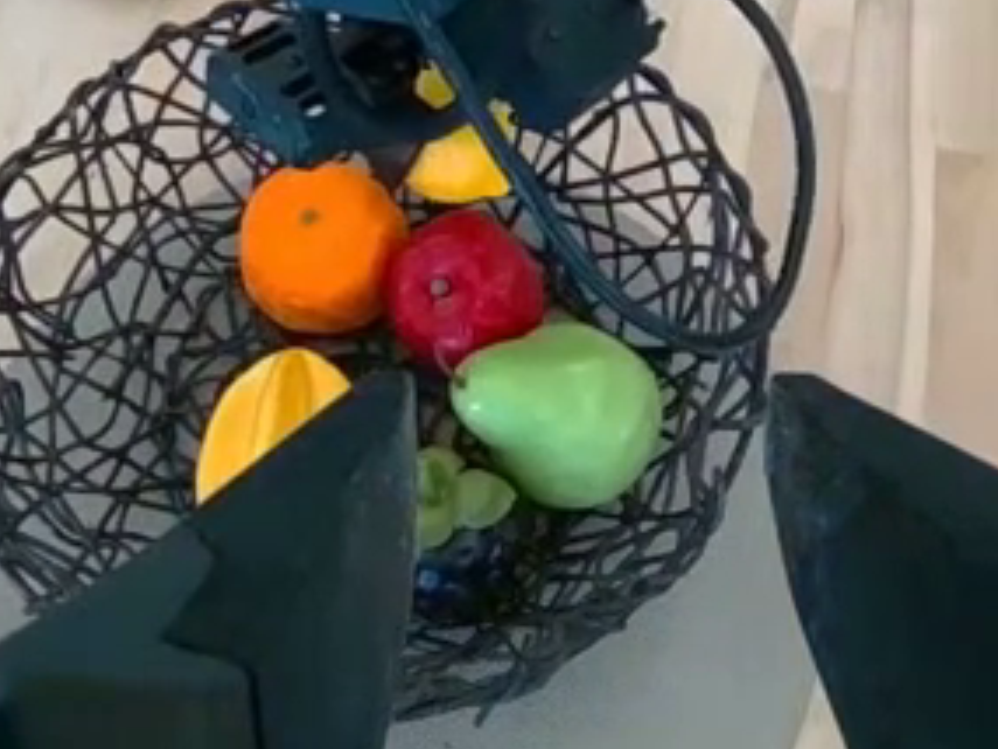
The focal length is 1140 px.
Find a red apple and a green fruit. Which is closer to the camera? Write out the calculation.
Red apple: pixel (463, 292), depth: about 47.5 cm
Green fruit: pixel (562, 414), depth: about 42.9 cm
Depths: 42.9 < 47.5
Closer: green fruit
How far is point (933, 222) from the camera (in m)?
0.568
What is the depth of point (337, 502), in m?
0.077
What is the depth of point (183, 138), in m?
0.577
